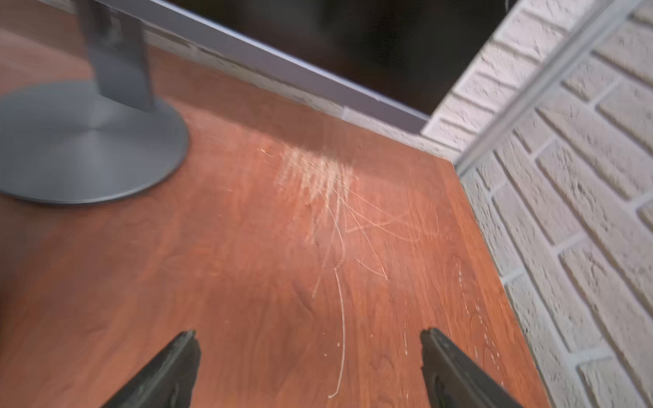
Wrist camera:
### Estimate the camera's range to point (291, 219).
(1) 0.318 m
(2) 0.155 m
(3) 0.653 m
(1) 0.318 m

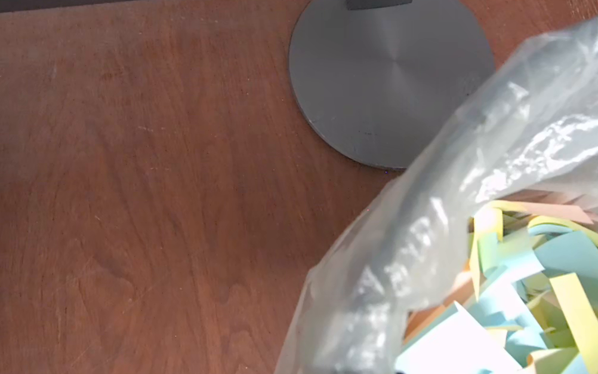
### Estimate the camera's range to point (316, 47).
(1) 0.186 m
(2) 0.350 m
(2) 0.350 m

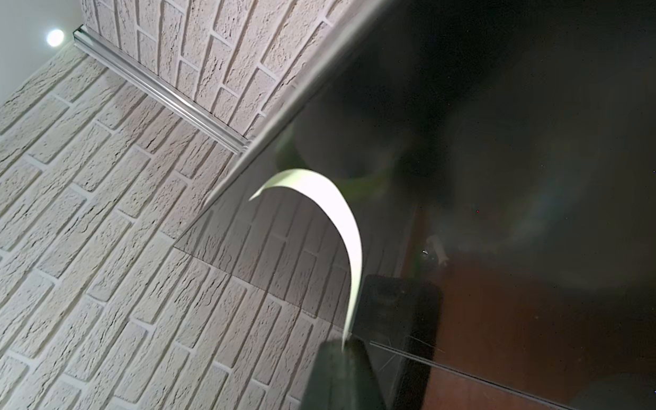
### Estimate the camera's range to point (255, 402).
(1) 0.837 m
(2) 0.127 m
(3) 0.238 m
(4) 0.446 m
(1) 0.837 m

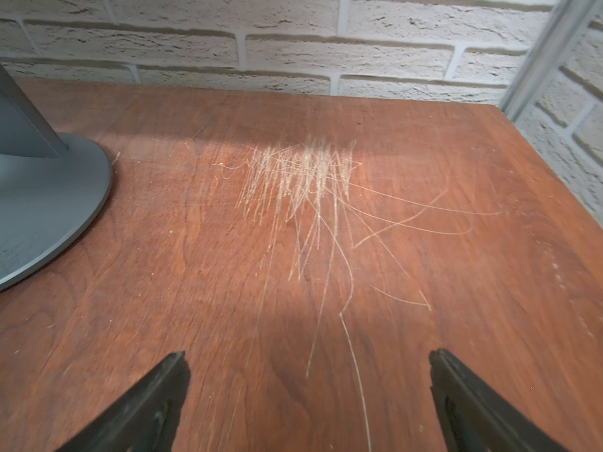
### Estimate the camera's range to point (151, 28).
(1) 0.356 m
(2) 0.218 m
(1) 0.356 m

